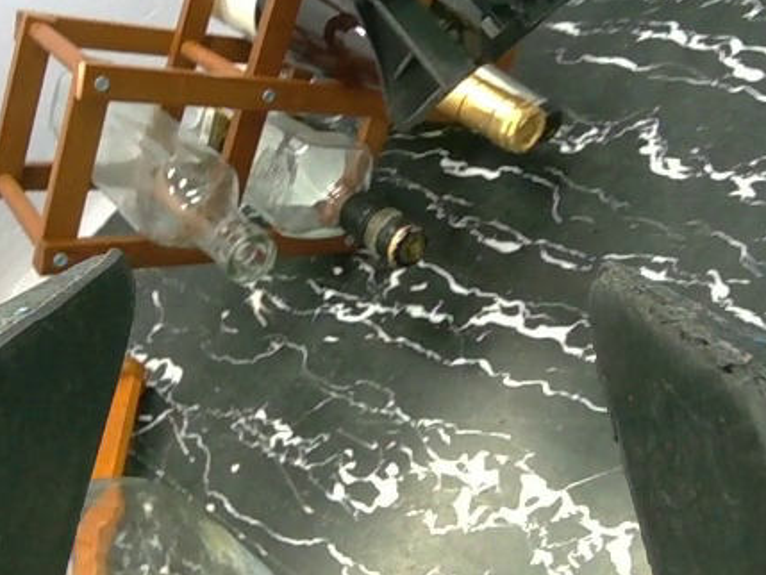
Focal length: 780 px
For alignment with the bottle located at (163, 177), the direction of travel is left.
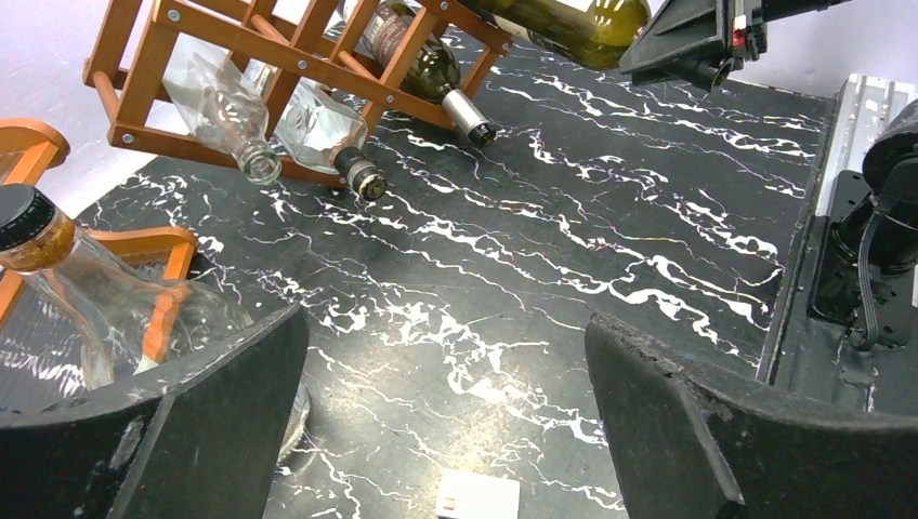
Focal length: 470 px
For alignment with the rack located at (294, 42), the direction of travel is left.
